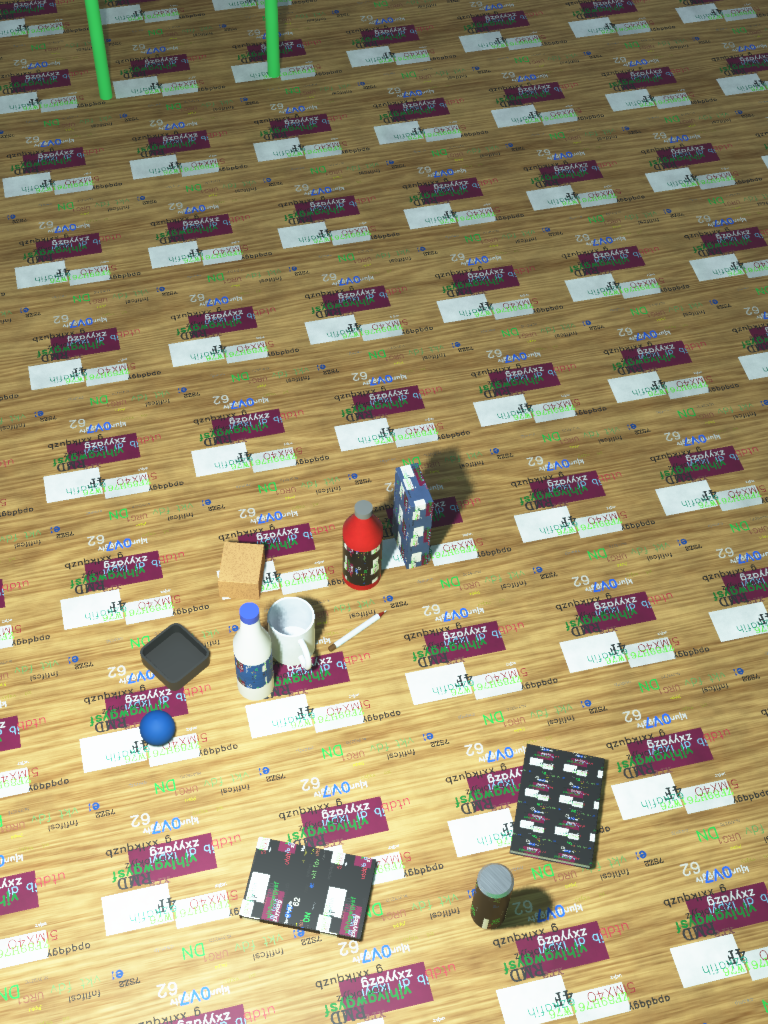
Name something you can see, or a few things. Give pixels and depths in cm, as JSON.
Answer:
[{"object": "bottle", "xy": [253, 655], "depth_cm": 228.1}, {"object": "tray", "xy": [175, 656], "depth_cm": 243.7}]

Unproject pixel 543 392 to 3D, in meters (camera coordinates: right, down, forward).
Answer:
(0.304, -0.228, 2.797)

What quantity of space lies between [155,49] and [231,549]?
144.0 centimetres

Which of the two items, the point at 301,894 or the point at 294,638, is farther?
the point at 294,638

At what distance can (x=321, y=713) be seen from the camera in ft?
7.828

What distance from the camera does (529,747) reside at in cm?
234.5

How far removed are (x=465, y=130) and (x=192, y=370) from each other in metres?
0.897

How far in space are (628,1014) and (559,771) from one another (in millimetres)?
383

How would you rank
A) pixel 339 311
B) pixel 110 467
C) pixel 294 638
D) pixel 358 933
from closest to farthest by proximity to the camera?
pixel 358 933 < pixel 294 638 < pixel 110 467 < pixel 339 311

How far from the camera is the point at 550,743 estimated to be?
7.763 feet

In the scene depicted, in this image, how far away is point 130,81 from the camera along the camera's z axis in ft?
10.810

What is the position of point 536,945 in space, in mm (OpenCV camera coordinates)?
(226, 643, 2173)

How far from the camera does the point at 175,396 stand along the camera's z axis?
276.6 centimetres

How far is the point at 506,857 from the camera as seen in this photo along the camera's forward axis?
2.251m

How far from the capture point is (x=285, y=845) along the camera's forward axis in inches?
88.14

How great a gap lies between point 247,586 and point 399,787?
0.432 meters

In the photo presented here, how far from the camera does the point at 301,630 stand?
8.108ft
